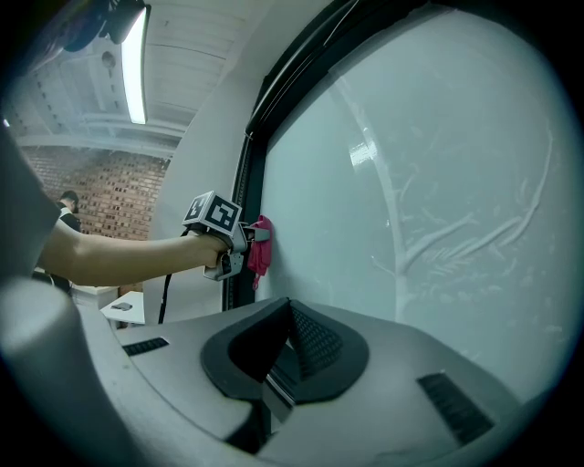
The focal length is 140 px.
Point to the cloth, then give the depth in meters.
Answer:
(261, 245), 0.332 meters

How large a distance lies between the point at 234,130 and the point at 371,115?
2.122 feet

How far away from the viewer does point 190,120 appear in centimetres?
123.8

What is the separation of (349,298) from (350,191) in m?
0.159

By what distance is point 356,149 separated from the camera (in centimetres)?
19.6

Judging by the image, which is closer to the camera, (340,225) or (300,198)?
(340,225)

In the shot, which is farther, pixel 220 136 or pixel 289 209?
pixel 220 136

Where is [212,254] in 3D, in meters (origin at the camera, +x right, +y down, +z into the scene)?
(-0.139, 0.044, 0.228)

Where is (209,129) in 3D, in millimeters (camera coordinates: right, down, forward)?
(-369, -462, 502)

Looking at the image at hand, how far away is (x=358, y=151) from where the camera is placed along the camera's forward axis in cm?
19.3

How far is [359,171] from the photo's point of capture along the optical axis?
189 mm

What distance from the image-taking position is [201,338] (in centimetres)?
4.7

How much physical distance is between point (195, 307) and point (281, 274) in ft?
1.050

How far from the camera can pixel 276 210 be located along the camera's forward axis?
39.1 cm

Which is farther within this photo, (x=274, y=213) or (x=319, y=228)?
(x=274, y=213)

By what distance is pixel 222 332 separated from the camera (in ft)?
0.179

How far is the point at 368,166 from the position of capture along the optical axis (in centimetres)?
17.7

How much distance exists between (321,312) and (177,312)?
0.485 metres
